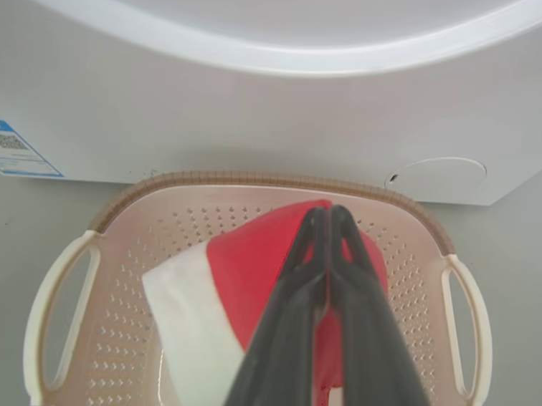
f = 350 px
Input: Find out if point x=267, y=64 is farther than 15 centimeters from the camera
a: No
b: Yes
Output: b
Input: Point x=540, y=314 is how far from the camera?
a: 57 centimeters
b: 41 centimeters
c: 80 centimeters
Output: b
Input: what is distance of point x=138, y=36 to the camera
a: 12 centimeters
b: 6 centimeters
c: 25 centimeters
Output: c
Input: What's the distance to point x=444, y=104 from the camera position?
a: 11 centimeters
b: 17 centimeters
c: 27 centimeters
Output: c
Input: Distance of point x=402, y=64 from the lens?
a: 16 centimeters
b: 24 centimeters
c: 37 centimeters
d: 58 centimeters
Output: b
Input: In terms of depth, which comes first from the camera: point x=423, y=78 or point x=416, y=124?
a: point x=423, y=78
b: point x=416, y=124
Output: a
